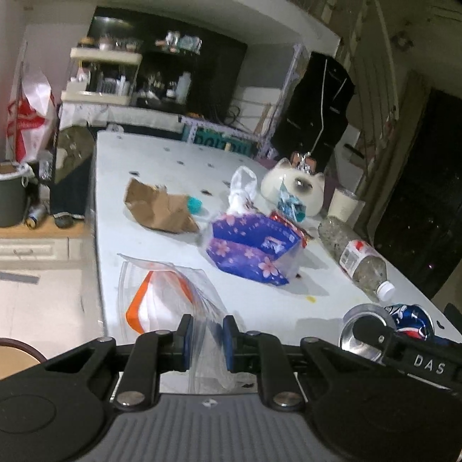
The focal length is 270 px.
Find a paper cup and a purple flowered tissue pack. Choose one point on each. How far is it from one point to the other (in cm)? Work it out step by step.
Paper cup: pixel (344, 201), depth ≈ 62.8 cm
Purple flowered tissue pack: pixel (256, 247), depth ≈ 32.2 cm
Gap across the image ≈ 33.4 cm
Depth gap = 62.8 − 32.2 = 30.6 cm
Total distance = √(gap across the image² + depth gap²) = √(33.4² + 30.6²) = 45.3 cm
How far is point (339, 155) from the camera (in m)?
1.462
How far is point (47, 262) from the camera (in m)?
1.207
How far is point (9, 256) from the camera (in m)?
1.082
